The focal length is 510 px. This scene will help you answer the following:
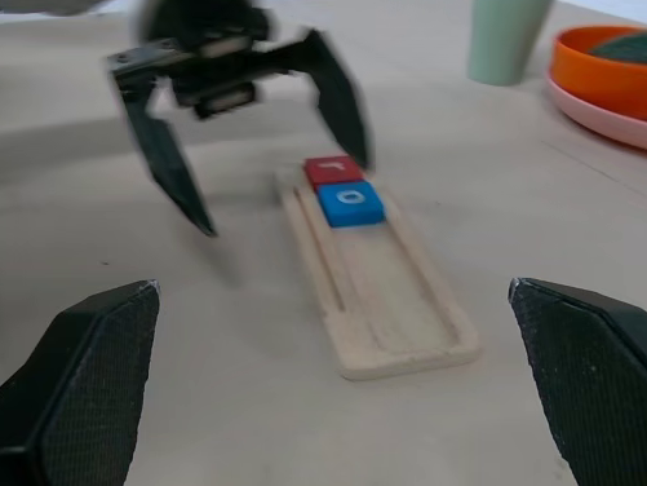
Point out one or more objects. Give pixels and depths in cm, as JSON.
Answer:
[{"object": "red letter block", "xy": [335, 171], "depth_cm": 30.6}]

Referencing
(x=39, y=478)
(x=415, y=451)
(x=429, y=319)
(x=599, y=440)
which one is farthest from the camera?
(x=429, y=319)

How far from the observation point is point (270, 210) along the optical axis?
0.278 metres

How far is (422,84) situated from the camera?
1.468 feet

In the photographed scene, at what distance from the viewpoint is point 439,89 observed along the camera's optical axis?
44.0cm

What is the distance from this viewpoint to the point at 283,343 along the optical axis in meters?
0.204

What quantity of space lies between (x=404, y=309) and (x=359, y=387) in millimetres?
45

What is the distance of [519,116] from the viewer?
1.305ft

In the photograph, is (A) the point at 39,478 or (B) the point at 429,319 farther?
(B) the point at 429,319

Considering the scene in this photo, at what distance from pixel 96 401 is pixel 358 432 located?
0.405 feet

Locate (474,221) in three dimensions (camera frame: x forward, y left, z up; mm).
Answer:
(277, -80, 11)

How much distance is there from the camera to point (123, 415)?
0.078 meters

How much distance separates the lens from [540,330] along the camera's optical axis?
0.094 meters

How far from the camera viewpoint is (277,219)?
0.272 metres

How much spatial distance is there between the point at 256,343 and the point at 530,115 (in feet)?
0.994

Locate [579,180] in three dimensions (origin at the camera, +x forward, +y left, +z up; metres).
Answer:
(0.322, -0.156, 0.038)

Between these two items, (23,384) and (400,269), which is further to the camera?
(400,269)

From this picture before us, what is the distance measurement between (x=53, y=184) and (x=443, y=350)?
9.68 inches
